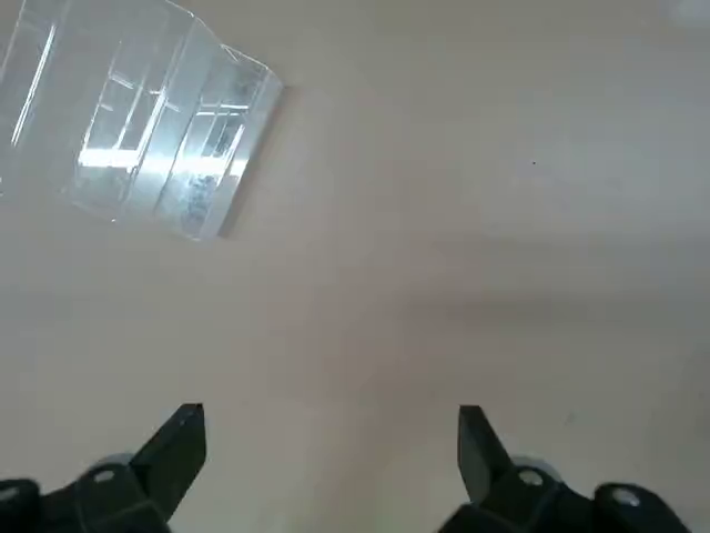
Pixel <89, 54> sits 58.0cm from the camera.
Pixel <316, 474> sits 68.1cm from the camera.
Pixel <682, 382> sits 64.7cm from the camera.
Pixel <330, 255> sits 62.6cm from the camera.
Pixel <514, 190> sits 60.7cm from the camera.
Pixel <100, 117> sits 59.4cm from the camera.
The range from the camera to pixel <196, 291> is 63.8cm.
